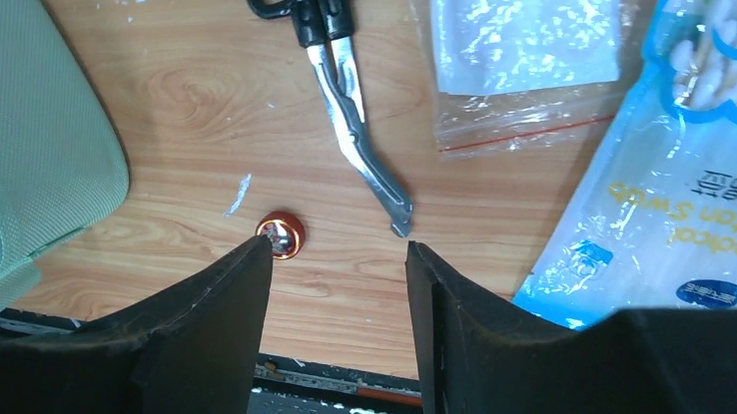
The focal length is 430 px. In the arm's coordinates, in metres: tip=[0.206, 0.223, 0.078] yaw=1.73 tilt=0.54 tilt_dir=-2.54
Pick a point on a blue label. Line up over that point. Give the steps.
Blue label: at (715, 293)
Spot straight below the gripper: (375, 186)
Error right in the picture ~ 0.147 m
Error up in the picture ~ -0.035 m
Picture right, in the arm's axes = (cos(yaw), sin(yaw)) = (cos(1.73), sin(1.73)) = (-0.159, 0.987)
Picture up, in the arm's axes = (-sin(yaw), cos(yaw)) = (-0.987, -0.159)
Move = error right * picture right + error up * picture up = 0.147 * (-0.159, 0.987) + (-0.035) * (-0.987, -0.159) = (0.011, 0.151) m
Goal = tip + move = (0.206, 0.223) + (0.011, 0.151) = (0.217, 0.374) m
Distance to move = sqrt(0.011**2 + 0.151**2) = 0.151 m
Lined up before moving (within 0.02 m)? 0.151 >= 0.02, so no
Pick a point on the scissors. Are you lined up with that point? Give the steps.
Scissors: at (316, 6)
Spot straight below the gripper: (375, 186)
Error right in the picture ~ -0.026 m
Error up in the picture ~ 0.079 m
Picture right, in the arm's axes = (cos(yaw), sin(yaw)) = (cos(1.73), sin(1.73)) = (-0.159, 0.987)
Picture up, in the arm's axes = (-sin(yaw), cos(yaw)) = (-0.987, -0.159)
Move = error right * picture right + error up * picture up = -0.026 * (-0.159, 0.987) + 0.079 * (-0.987, -0.159) = (-0.074, -0.038) m
Goal = tip + move = (0.206, 0.223) + (-0.074, -0.038) = (0.132, 0.185) m
Distance to move = sqrt((-0.074)**2 + (-0.038)**2) = 0.083 m
Lined up (within 0.02 m)? 0.083 >= 0.02, so no
